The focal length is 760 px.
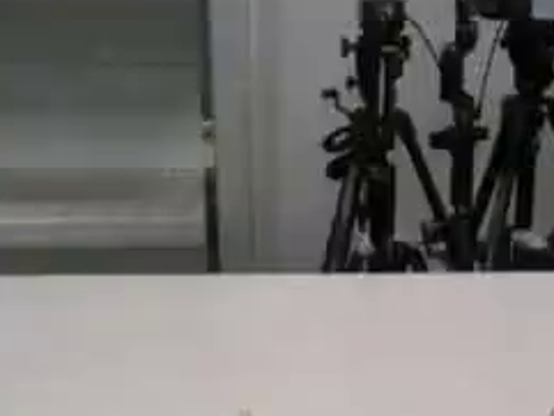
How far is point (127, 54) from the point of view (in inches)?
59.64

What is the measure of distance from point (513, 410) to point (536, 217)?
1.019 meters

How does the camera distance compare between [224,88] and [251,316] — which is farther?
[224,88]

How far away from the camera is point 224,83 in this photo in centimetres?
106.6

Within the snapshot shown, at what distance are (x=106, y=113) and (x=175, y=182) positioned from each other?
0.219 meters

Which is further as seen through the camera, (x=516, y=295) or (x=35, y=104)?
(x=35, y=104)

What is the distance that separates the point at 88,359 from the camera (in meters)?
0.548

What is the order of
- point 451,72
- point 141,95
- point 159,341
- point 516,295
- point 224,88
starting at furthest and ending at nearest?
point 141,95, point 451,72, point 224,88, point 516,295, point 159,341

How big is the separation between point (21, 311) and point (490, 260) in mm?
840

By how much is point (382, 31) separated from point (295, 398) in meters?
0.774

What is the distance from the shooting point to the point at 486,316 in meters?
0.599

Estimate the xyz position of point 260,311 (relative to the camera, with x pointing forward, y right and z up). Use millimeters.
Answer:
(630, -11, -85)

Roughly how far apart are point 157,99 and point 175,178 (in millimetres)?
170

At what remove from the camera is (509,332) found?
22.20 inches

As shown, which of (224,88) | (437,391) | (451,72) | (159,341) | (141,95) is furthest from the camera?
(141,95)

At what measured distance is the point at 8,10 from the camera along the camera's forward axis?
1.516 m

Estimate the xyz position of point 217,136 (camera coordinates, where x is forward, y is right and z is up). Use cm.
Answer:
(107.2, -7.7, 9.4)

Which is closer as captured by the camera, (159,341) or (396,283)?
(159,341)

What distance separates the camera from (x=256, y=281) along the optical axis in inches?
27.81

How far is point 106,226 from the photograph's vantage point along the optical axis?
1.168m

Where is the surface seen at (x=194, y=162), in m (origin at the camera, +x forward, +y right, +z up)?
(1.543, -0.155, 0.086)

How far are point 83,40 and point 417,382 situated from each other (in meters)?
1.198

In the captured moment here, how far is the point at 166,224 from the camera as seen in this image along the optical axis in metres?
1.154
